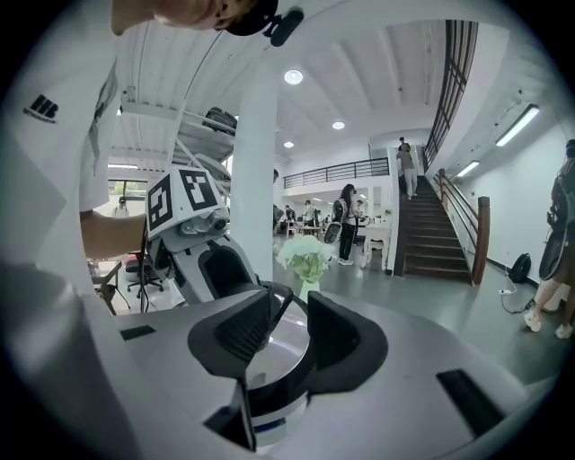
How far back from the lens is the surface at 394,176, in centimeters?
180.3
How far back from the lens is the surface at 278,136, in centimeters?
666.7
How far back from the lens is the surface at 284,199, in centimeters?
761.7
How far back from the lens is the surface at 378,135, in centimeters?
520.4
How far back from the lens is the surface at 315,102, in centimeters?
453.0
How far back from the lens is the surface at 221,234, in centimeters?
18.8
